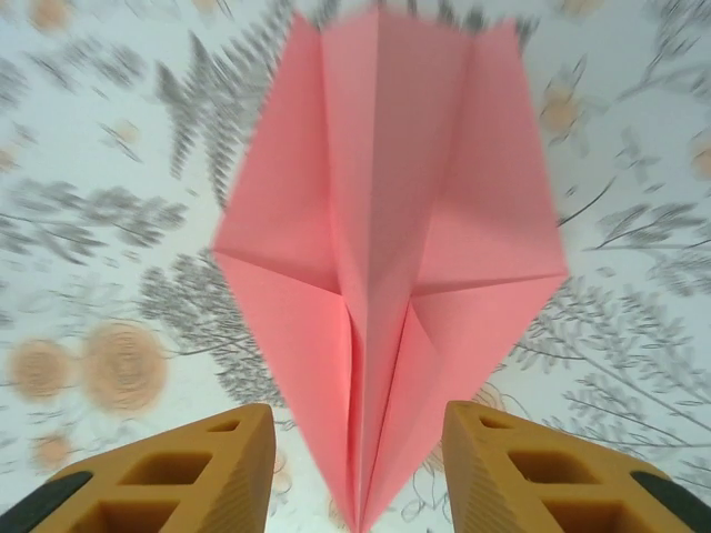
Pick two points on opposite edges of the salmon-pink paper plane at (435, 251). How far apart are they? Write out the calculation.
True size ≈ 12.2 cm
Endpoints: (234, 294), (555, 227)
Size in pixels = sqrt((555 - 234)^2 + (294 - 227)^2) = 328 px
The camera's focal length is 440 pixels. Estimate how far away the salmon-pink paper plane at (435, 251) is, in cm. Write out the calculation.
Depth = focal length * true size / size in pixels = 440 * 12.2 / 328 = 16.4 cm
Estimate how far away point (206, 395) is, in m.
0.189
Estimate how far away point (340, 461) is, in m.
0.163
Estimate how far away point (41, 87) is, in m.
0.196
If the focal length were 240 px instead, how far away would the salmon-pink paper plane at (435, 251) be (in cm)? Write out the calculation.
Depth = focal length * true size / size in pixels = 240 * 12.2 / 328 = 8.9 cm
